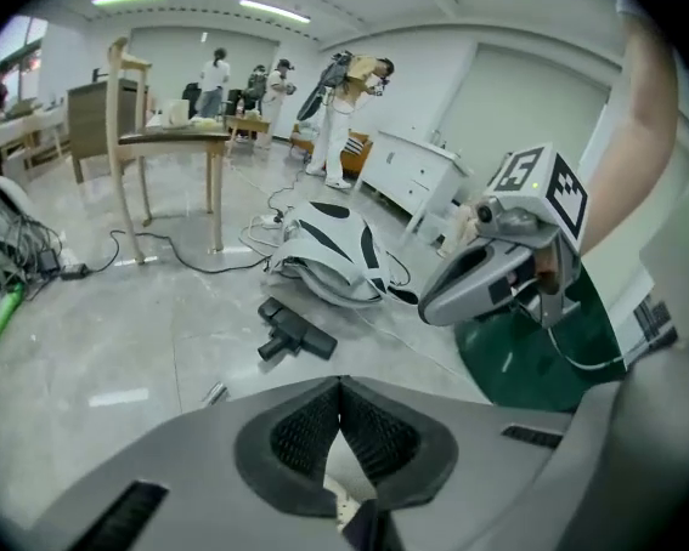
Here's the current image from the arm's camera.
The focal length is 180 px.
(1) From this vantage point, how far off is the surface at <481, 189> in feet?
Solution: 5.4 feet
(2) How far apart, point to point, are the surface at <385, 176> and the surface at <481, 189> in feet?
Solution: 3.5 feet
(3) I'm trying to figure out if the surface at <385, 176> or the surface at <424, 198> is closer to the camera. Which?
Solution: the surface at <424, 198>
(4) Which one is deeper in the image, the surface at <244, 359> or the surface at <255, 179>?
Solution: the surface at <255, 179>
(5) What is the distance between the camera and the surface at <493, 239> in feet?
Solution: 0.5 feet
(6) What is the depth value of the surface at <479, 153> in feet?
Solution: 5.1 feet
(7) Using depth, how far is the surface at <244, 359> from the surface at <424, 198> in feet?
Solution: 5.9 feet
